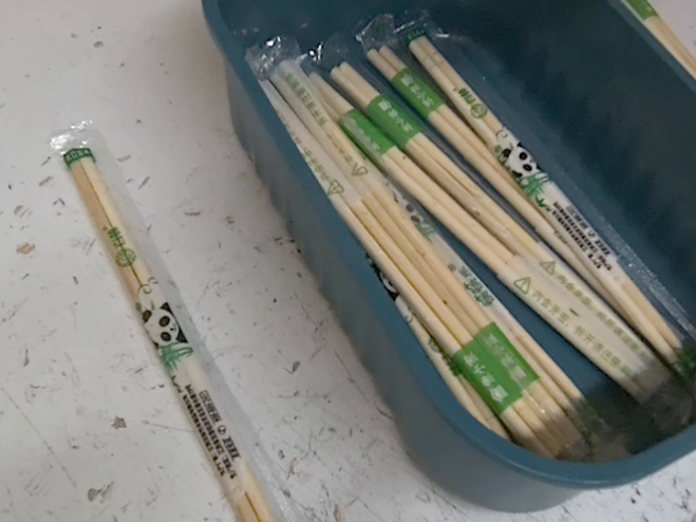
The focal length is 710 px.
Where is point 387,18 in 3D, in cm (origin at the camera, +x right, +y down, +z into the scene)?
(2.0, -11.0, 35.7)

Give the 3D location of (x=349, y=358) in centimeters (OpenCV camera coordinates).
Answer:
(0.1, 3.6, 26.9)

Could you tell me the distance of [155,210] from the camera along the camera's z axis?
0.30 m

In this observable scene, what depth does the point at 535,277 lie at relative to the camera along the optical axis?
0.29 meters

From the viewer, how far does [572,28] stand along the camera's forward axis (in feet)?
1.05

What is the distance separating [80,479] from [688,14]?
1.303ft

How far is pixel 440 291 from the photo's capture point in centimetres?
28.1

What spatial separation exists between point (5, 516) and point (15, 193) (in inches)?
4.93

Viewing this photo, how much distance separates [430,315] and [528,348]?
4.1 centimetres

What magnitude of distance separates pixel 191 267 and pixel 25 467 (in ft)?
0.30

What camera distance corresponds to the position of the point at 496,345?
268 mm

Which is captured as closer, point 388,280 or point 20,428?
point 20,428

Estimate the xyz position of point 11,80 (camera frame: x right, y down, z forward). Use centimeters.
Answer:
(-15.0, -7.4, 32.5)

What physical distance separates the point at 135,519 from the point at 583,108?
0.24 m

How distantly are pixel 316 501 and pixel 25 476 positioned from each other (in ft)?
0.31

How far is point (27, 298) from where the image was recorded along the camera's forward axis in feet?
0.87

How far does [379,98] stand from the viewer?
1.099ft

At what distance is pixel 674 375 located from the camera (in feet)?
0.89

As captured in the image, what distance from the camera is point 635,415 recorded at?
264mm
